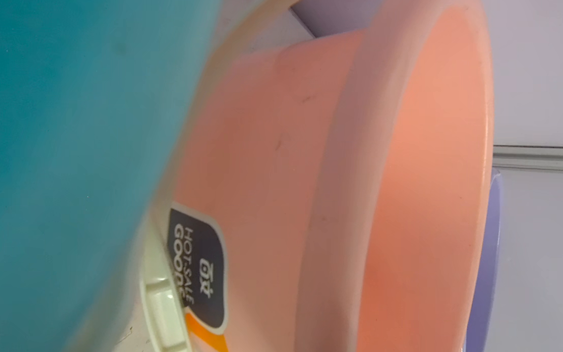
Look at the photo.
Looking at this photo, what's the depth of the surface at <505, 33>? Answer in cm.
31.2 centimeters
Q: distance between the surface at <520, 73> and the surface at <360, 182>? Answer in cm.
39.7 centimeters
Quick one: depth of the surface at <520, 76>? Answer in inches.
14.4 inches
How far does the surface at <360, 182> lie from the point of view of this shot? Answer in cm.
7.5 centimeters
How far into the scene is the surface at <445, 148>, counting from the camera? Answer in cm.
20.3 centimeters
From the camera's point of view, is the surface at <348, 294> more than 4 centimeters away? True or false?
true
